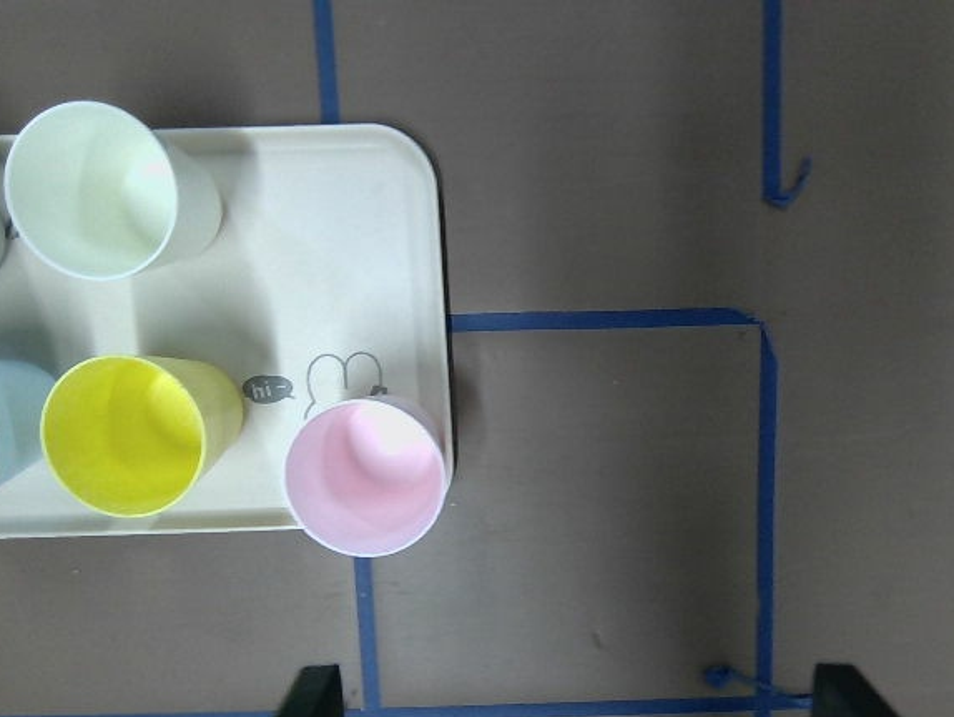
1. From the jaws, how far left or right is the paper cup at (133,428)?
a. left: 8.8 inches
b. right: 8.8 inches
a.
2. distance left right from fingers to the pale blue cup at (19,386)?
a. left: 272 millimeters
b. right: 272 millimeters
a.
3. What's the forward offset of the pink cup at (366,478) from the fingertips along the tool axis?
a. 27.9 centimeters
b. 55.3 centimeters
a.
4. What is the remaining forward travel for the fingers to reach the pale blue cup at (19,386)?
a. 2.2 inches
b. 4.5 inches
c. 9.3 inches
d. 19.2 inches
c.
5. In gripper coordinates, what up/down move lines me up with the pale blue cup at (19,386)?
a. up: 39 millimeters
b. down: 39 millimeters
a.
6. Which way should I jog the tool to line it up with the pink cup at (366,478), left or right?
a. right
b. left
b.
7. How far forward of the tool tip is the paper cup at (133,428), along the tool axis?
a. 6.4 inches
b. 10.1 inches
b.
